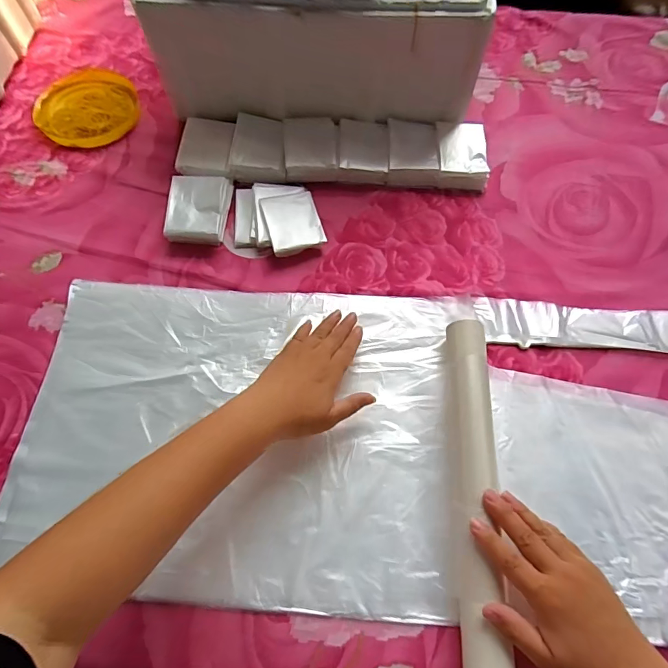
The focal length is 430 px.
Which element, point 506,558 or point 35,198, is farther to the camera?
point 35,198

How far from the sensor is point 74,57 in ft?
2.21

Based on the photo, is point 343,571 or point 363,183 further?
point 363,183

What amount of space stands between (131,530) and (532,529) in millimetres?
298

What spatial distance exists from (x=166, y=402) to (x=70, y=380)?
10.6 centimetres

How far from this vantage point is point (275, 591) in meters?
0.36

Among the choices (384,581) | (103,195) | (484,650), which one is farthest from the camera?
(103,195)

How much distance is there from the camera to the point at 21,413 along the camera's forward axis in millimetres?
444

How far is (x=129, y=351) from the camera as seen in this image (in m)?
0.47

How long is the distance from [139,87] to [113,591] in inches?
25.70

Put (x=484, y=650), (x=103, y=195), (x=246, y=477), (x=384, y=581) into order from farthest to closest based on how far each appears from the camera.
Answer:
(x=103, y=195) → (x=246, y=477) → (x=384, y=581) → (x=484, y=650)

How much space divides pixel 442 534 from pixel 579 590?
0.371 feet

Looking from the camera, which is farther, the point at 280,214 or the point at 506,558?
the point at 280,214

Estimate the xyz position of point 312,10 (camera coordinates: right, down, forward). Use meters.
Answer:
(-0.021, -0.336, 0.474)

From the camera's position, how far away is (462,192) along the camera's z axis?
560mm

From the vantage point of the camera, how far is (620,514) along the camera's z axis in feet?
1.25

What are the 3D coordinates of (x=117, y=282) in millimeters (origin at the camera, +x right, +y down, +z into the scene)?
(-248, -58, 508)

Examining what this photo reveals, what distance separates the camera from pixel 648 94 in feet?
2.05

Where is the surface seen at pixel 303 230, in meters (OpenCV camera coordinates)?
(-0.035, -0.119, 0.512)

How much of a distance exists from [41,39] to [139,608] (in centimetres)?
78.2

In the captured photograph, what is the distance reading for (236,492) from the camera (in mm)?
400

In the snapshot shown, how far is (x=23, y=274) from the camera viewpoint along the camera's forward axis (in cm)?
51.5

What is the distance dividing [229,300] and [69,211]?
24.7cm
